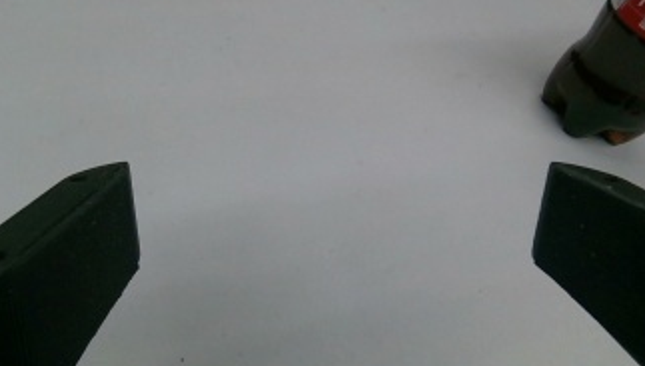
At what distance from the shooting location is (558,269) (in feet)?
0.292

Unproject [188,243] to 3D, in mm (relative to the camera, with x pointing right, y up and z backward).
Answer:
(-53, -24, -171)

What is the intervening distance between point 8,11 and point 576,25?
14.92 inches

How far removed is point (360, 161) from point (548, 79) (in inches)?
5.42

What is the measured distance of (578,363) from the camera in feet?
0.583

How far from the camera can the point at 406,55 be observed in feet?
0.883

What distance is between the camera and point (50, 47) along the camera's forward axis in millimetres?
214

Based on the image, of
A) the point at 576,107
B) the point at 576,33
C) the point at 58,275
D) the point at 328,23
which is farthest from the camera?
the point at 576,33

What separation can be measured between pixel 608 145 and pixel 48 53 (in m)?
0.312

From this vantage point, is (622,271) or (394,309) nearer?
(622,271)

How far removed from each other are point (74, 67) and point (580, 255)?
225 mm

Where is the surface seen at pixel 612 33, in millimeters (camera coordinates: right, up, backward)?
(144, 74, -217)

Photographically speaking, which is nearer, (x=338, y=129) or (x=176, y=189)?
(x=176, y=189)

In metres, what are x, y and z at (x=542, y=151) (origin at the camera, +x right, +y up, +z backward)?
(0.122, 0.018, -0.244)

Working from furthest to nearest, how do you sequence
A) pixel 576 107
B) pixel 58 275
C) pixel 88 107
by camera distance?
1. pixel 576 107
2. pixel 88 107
3. pixel 58 275

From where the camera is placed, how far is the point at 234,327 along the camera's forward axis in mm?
157

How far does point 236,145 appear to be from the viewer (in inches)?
8.00

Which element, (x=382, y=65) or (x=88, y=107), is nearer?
(x=88, y=107)

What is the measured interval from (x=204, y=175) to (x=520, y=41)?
242mm

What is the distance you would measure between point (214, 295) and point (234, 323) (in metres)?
0.013

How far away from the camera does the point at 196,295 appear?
6.30 inches

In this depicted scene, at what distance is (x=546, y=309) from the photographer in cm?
18.8

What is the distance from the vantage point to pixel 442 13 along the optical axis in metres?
0.305
